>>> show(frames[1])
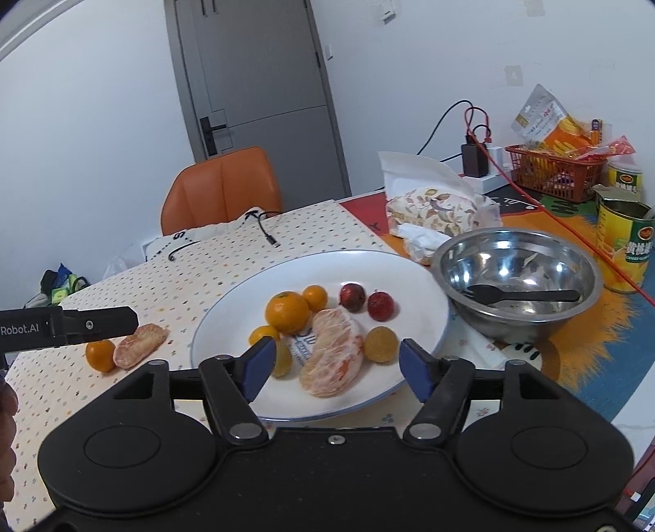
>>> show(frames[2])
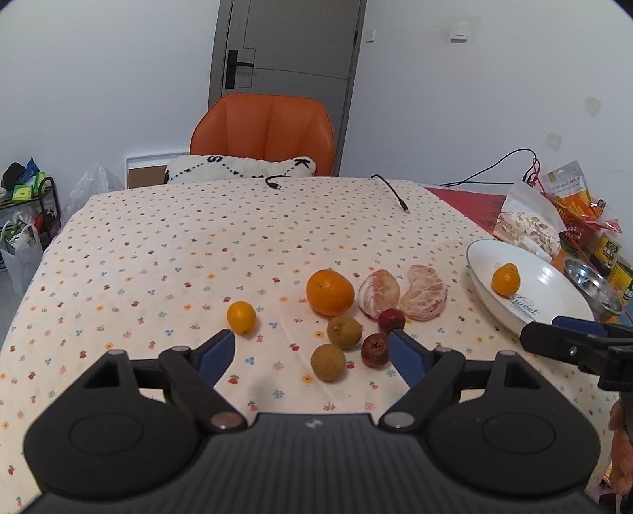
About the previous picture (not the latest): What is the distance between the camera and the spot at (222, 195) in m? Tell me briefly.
About 0.998 m.
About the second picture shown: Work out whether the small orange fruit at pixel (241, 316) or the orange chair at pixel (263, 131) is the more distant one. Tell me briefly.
Probably the orange chair.
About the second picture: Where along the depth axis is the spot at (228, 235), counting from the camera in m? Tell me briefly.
It's 0.356 m away.
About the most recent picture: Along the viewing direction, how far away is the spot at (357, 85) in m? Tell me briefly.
About 1.595 m.
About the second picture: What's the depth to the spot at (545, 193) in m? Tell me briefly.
Its depth is about 0.641 m.
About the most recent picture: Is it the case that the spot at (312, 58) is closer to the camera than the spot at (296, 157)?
no
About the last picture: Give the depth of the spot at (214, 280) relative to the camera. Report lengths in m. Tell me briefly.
Around 0.280 m.
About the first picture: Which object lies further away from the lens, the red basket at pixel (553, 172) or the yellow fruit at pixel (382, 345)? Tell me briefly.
The farther one is the red basket.
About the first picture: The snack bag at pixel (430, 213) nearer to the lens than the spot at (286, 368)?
no
